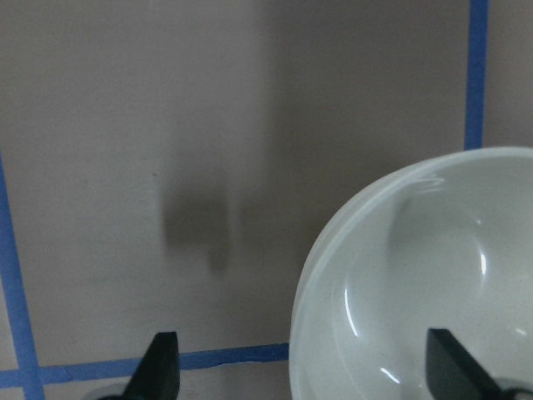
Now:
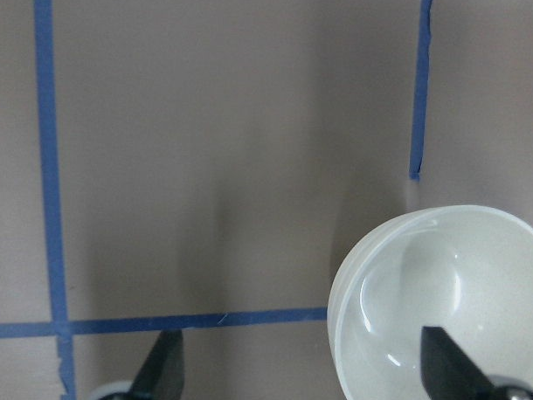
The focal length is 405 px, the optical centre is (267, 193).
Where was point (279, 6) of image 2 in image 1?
out of view
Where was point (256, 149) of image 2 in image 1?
out of view
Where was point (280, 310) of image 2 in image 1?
out of view
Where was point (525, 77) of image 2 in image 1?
out of view
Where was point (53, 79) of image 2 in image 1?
[485, 46]
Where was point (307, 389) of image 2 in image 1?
out of view
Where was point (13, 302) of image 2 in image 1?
[423, 306]
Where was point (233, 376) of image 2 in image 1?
out of view
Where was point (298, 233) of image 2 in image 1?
out of view
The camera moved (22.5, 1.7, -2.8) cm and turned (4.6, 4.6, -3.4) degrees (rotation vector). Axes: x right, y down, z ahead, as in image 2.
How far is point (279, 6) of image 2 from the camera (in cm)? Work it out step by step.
In image 1: out of view, so can't triangulate
Depth ≈ 26.1 cm
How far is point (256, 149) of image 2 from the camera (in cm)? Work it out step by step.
In image 1: out of view, so can't triangulate
Depth ≈ 26.9 cm
